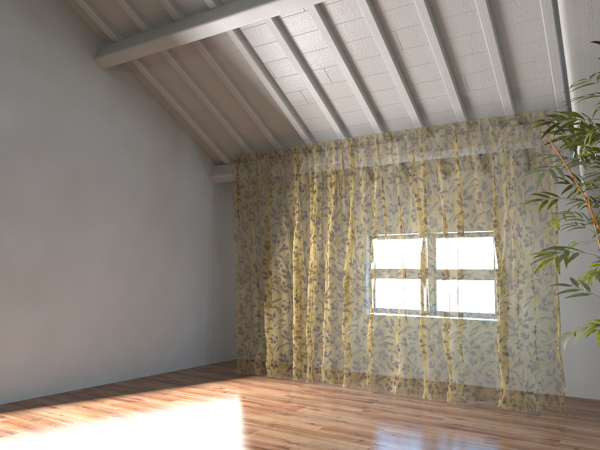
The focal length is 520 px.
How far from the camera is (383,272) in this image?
13843mm

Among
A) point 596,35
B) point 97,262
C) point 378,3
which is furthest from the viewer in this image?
point 97,262

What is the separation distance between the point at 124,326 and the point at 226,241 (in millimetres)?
1900

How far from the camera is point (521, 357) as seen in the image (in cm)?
1071

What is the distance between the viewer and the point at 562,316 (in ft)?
16.6

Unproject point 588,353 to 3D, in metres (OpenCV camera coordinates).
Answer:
(2.73, 1.22, 4.91)

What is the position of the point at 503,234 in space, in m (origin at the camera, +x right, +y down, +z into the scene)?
(4.10, 0.18, 10.45)

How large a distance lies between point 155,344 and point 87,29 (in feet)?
11.1

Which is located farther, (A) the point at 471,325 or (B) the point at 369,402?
(A) the point at 471,325

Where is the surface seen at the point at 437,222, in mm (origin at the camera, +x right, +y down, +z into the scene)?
(3413, -66, 12908)

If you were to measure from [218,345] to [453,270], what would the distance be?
7342 mm

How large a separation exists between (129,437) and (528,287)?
9603 mm

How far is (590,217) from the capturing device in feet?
16.1

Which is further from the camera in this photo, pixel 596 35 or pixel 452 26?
pixel 452 26

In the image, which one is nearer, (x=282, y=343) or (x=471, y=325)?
(x=471, y=325)

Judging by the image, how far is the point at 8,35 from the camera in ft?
14.8

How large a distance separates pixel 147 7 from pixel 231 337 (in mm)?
4135

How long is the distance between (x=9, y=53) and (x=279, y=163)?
11727 mm

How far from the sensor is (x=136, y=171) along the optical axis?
18.6 feet

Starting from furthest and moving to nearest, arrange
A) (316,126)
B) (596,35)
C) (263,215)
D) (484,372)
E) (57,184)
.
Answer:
(263,215) → (484,372) → (316,126) → (57,184) → (596,35)

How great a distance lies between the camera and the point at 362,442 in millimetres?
3447

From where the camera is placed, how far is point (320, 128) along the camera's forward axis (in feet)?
18.6

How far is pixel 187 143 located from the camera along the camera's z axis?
6372 millimetres
